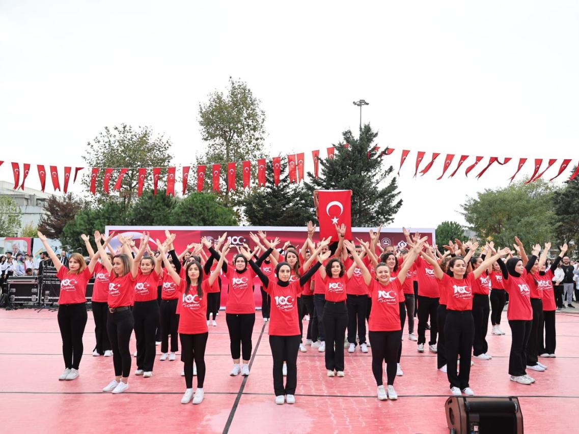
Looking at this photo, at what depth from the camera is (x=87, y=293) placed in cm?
1613

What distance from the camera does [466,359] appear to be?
677 cm

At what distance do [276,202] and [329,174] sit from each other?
4.73 m

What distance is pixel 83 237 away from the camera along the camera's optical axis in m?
7.78

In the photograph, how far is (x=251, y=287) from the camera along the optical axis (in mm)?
7630

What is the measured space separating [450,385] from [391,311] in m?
1.56

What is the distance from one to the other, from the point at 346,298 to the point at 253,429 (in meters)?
3.46

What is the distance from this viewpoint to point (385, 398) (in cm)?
656

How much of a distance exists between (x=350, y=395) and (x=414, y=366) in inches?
90.5

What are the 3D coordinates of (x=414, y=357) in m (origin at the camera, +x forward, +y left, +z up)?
(9.44, -2.33, -2.62)

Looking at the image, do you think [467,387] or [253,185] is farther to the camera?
[253,185]

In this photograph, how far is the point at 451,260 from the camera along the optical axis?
280 inches

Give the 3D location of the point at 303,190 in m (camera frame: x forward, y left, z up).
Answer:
(35.21, -0.95, 1.84)

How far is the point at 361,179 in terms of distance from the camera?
3465 centimetres

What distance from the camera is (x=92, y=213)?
29.7 meters

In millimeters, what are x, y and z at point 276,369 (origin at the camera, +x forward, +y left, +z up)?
(6427, 167, -1931)

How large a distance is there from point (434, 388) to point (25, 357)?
23.5 feet

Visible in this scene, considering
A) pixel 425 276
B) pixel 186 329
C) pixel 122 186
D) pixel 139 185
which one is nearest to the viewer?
pixel 186 329

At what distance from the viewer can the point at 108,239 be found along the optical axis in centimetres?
795

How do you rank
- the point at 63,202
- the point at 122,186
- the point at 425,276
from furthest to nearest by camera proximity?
the point at 63,202
the point at 122,186
the point at 425,276

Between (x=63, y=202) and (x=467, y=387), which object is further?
(x=63, y=202)

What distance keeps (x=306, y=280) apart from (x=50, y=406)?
3549mm
